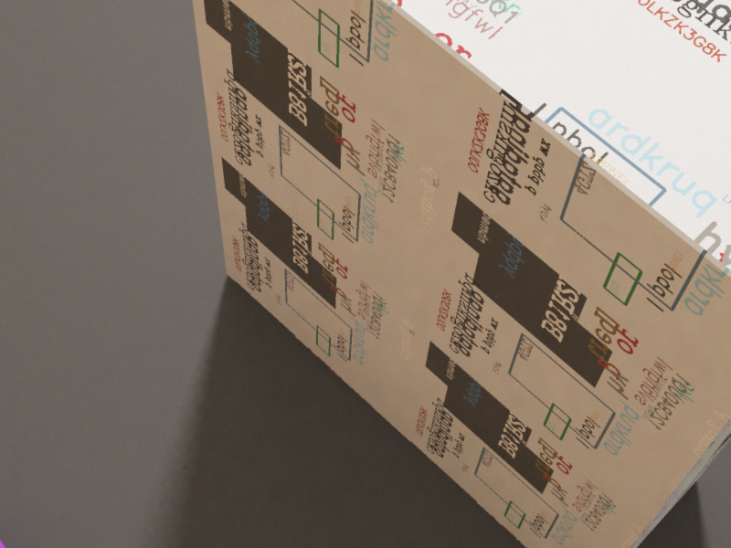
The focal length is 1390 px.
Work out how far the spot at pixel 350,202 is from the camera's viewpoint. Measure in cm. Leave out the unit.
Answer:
35.8
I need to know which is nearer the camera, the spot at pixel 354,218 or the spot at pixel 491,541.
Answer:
spot at pixel 354,218
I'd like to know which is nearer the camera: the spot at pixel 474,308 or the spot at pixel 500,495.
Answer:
spot at pixel 474,308
